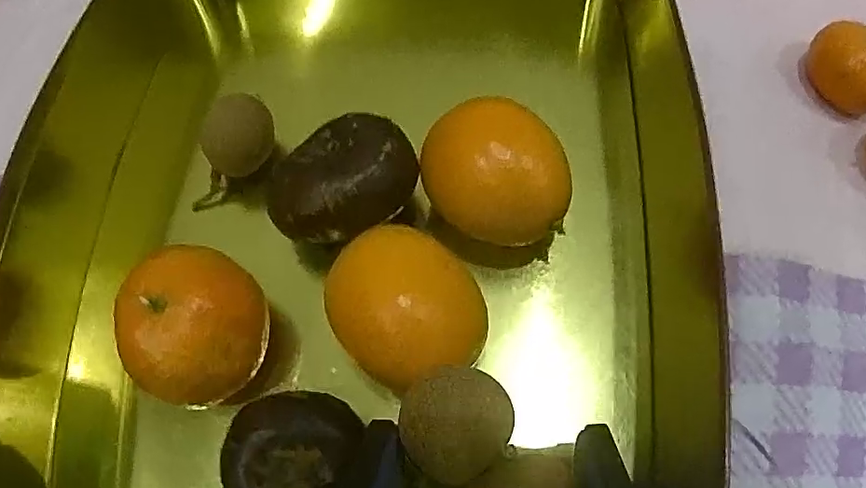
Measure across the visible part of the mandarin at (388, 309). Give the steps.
Physical size: about 3.4 cm
Edge pixels: (334, 332), (472, 275)
Apparent size = sqrt((472 - 334)^2 + (332 - 275)^2) = 149 px
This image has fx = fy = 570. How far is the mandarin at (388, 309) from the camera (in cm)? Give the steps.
Depth = focal length * physical size / apparent size = 570 * 3.4 / 149 = 13.0 cm
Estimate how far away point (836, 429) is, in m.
0.143
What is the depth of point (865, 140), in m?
0.182
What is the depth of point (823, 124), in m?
0.183
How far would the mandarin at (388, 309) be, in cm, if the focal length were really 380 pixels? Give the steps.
Depth = focal length * physical size / apparent size = 380 * 3.4 / 149 = 8.7 cm
